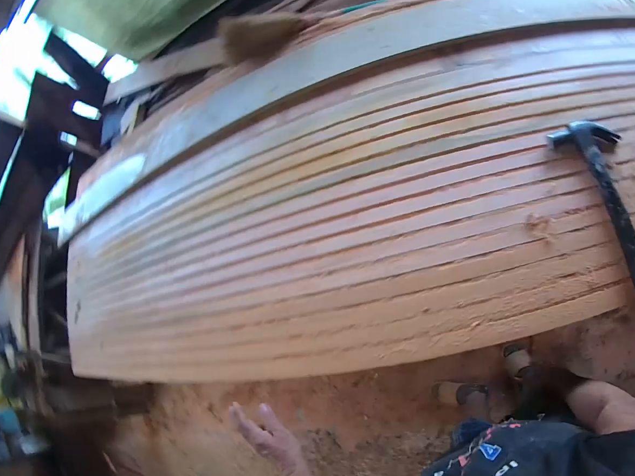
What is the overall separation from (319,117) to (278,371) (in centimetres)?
48.8

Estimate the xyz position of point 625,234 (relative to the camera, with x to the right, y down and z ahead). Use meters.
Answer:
(0.447, -0.007, 0.333)

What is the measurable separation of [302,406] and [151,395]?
0.990 meters

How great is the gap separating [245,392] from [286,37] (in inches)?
62.02

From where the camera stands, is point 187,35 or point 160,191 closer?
point 160,191

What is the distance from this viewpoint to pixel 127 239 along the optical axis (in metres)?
0.809

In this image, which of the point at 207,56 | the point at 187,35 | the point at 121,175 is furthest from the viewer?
the point at 187,35

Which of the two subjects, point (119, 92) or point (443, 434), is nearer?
point (443, 434)

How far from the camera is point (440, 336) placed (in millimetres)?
455

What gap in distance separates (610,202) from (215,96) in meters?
0.908

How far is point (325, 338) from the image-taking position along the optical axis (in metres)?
0.530

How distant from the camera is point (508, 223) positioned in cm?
44.1

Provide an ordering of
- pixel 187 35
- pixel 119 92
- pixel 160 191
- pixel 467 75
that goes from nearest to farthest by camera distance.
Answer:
1. pixel 467 75
2. pixel 160 191
3. pixel 187 35
4. pixel 119 92

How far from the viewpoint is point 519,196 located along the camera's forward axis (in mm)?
444

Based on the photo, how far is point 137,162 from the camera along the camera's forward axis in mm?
903

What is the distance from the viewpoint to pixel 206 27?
1.090 m

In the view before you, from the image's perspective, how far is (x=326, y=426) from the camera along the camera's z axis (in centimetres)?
129.9

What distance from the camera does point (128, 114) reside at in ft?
4.099

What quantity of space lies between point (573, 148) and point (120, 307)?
40.69 inches

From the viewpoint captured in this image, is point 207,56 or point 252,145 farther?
point 207,56

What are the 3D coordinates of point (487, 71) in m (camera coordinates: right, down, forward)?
(0.301, -0.319, 0.508)

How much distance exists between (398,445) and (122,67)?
240.3 cm

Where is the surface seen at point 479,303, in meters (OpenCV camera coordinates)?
(0.234, 0.098, 0.439)
